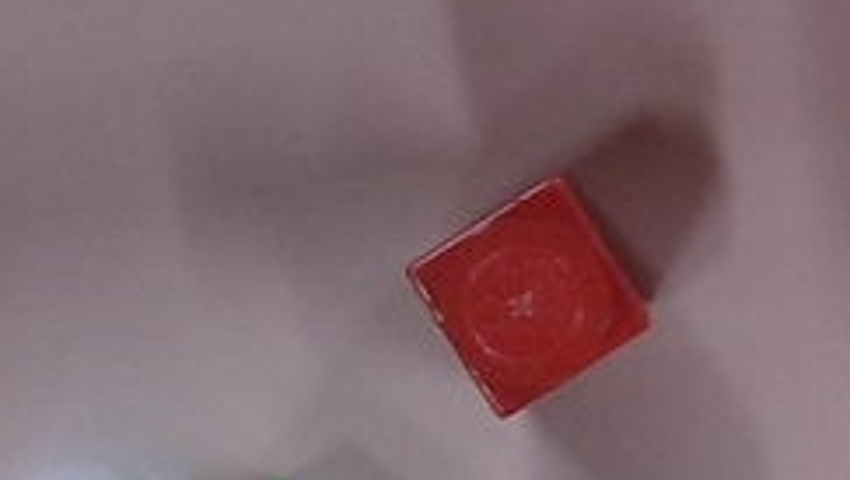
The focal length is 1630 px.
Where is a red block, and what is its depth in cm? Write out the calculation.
Pixel: (529, 292)
Opposite edges: (451, 346), (608, 247)
Size in pixels = √((608 − 451)² + (346 − 247)²) = 186 px
Actual size ≈ 3.3 cm
Depth = focal length × actual size ÷ size in pixels = 1630 × 3.3 ÷ 186 = 28.9 cm
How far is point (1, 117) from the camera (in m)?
0.312
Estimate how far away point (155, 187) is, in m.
0.312
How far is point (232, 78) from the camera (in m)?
0.310
